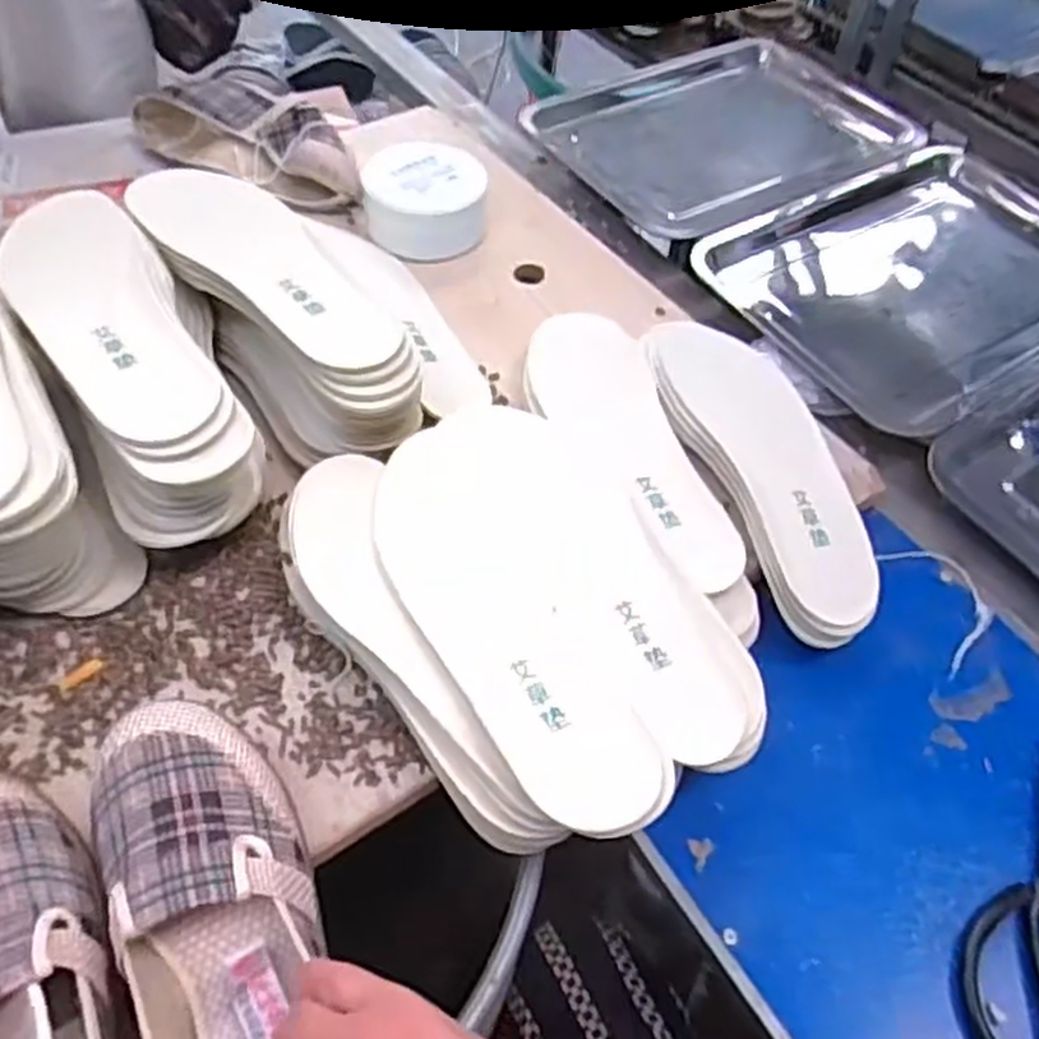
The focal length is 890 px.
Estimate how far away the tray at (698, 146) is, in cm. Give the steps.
Edges: (521, 112), (924, 140)
Real size ≈ 43.0 cm
Size in the image = √((924 - 521)² + (140 - 112)²) = 404 px
Distance from the camera = focal length × real size / size in the image = 890 × 43.0 / 404 = 94.7 cm
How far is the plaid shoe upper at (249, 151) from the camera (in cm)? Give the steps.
Edges: (133, 108), (361, 191)
Real size ≈ 22.2 cm
Size in the image = √((361 - 133)² + (191 - 108)²) = 243 px
Distance from the camera = focal length × real size / size in the image = 890 × 22.2 / 243 = 81.3 cm
